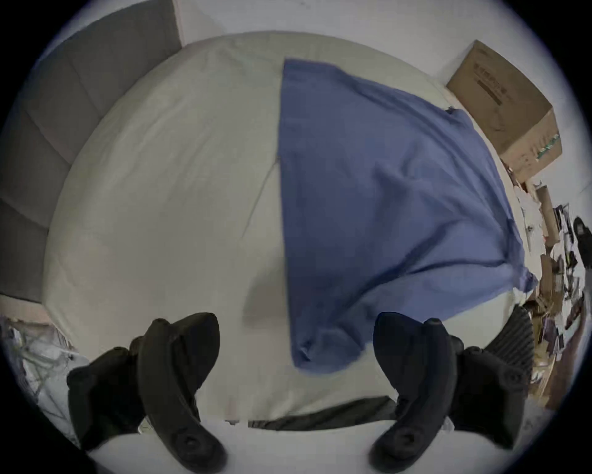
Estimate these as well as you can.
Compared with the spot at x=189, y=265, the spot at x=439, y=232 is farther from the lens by 0.034 m.
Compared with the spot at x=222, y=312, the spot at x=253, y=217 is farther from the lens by 0.024 m.
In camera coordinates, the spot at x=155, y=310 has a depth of 0.116 m.
